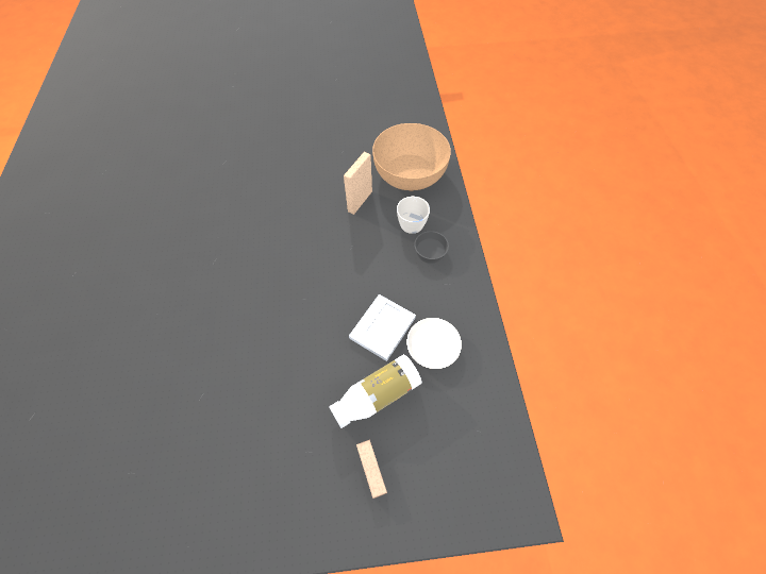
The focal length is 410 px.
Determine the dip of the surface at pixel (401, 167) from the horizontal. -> 0 degrees
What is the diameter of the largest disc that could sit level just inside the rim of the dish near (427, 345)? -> 7.1 centimetres
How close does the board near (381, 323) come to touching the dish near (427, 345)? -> 0.8 centimetres
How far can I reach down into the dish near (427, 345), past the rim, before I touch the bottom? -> 1.2 centimetres
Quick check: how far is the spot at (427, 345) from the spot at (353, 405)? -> 13.5 centimetres
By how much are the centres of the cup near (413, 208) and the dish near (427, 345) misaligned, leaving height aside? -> 21.3 centimetres
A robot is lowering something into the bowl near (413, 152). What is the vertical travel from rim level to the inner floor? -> 5.0 centimetres
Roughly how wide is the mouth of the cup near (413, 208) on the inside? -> 4.9 centimetres
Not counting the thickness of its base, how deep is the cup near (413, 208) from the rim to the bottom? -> 3.1 centimetres
